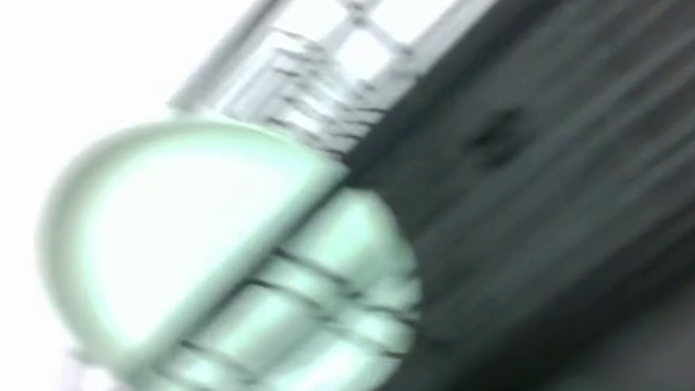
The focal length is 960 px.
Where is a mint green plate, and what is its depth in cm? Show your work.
Position in the image: (155, 219)
Edge pixels: (41, 240), (417, 303)
Size in pixels = sqrt((417 - 41)**2 + (303 - 240)**2) = 381 px
Physical size ~ 19.7 cm
Depth = focal length * physical size / size in pixels = 960 * 19.7 / 381 = 49.6 cm
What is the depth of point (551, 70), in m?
0.562
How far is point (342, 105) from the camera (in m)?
0.702
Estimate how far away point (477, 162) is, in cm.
57.3
